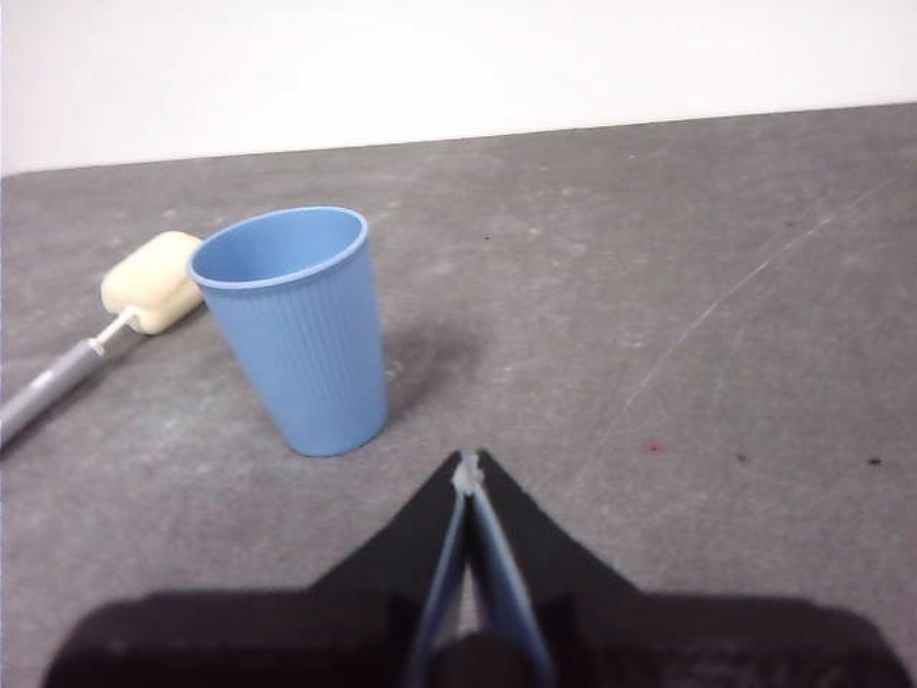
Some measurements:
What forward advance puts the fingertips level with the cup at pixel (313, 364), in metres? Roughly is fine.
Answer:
0.15
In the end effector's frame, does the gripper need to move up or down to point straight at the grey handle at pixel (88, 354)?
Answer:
down
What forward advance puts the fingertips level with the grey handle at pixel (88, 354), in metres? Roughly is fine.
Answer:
0.27
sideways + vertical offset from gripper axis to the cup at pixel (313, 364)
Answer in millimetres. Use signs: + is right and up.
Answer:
-70, -42
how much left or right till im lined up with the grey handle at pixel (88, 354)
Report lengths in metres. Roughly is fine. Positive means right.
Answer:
-0.25
